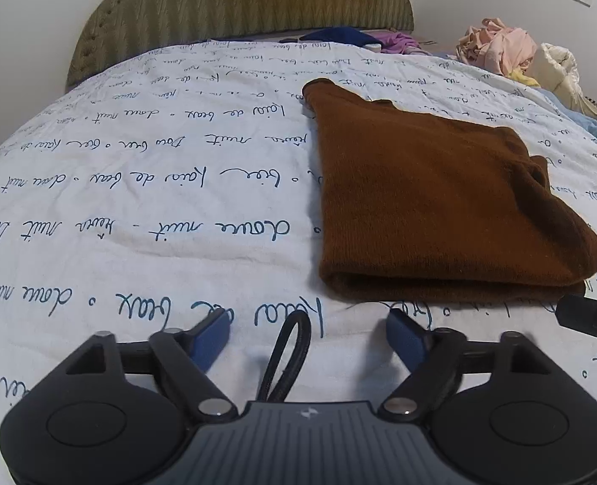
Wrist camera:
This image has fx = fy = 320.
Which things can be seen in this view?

A folded brown garment, white bedding with blue script, a headboard, some heaped clothes at the back and a black gripper.

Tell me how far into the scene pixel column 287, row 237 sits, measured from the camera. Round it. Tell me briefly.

Roughly 0.20 meters from the viewpoint.

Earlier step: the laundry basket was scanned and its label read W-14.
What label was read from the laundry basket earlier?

The laundry basket's label read W-14.

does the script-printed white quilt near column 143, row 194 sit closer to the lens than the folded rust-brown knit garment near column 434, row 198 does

no

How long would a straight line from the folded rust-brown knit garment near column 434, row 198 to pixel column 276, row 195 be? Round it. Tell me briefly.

roughly 0.11 meters

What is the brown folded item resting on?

The white bedding with writing on it

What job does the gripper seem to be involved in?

It seems to be folding or tidying clothes on a bed.

